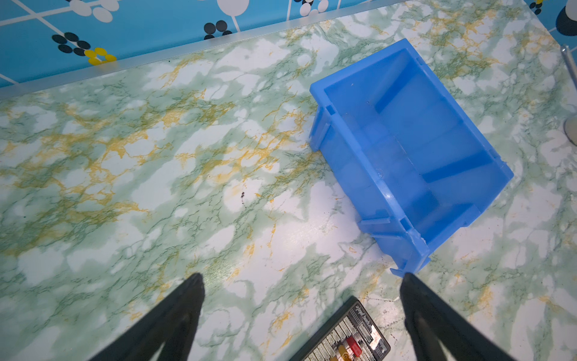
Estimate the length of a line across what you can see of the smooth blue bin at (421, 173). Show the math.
Actual span ≈ 24.9 cm
Edge pixels: (335, 73), (457, 229)
Span in the image = √((457 - 335)² + (229 - 73)²) = 198 px
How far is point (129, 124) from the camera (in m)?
0.297
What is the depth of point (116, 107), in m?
0.301
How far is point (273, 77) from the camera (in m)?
0.352
